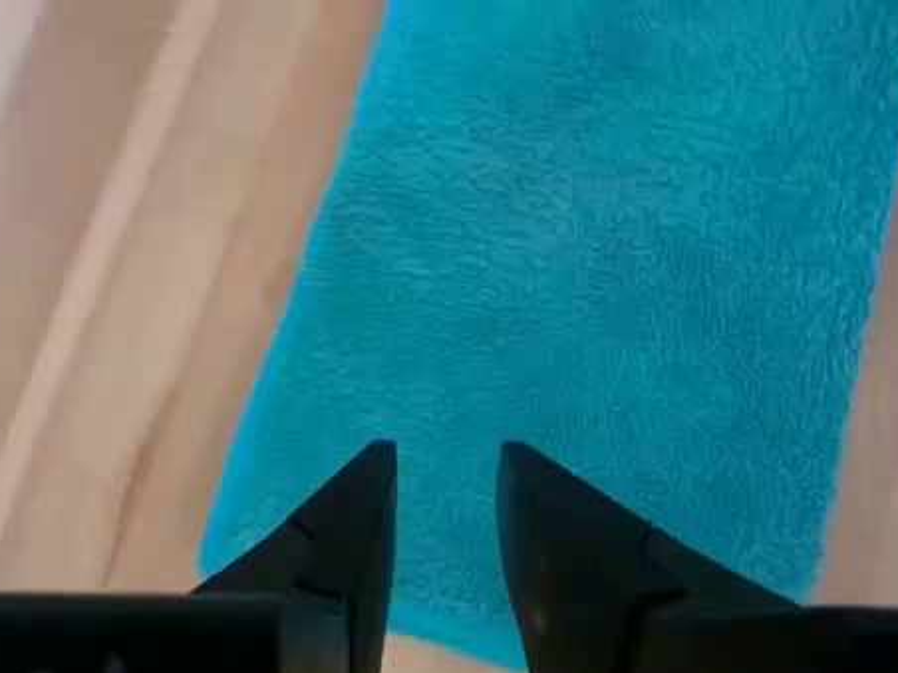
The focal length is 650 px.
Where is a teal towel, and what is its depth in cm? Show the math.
Position in the image: (583, 290)
Edges: (307, 253), (857, 361)
Size in the image = √((857 - 307)² + (361 - 253)²) = 561 px
Physical size ≈ 14.5 cm
Depth = focal length × physical size / size in the image = 650 × 14.5 / 561 = 16.8 cm
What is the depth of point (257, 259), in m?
0.186
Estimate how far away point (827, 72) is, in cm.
17.0
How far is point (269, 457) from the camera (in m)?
0.175
